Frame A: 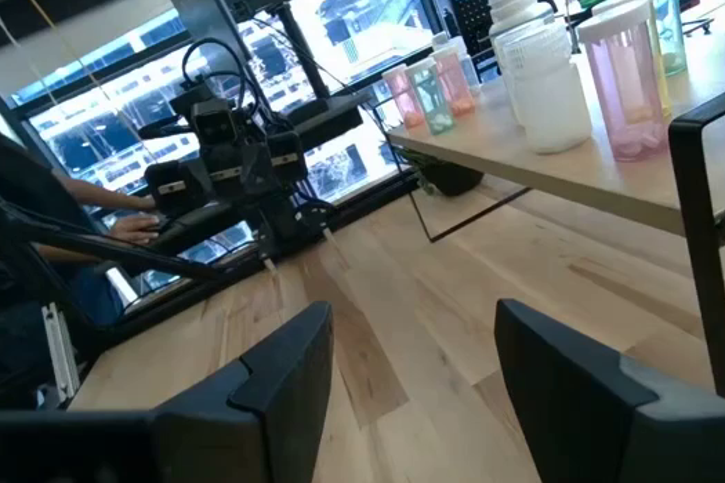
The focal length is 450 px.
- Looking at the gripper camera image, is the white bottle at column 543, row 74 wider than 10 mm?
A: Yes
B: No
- A
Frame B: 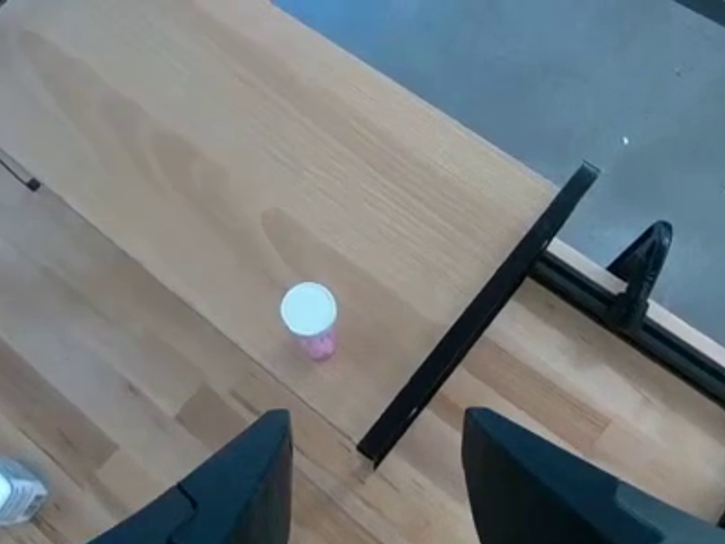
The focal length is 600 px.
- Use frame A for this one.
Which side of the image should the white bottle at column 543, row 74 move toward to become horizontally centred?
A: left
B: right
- A
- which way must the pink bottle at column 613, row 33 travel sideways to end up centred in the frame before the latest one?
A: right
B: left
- B
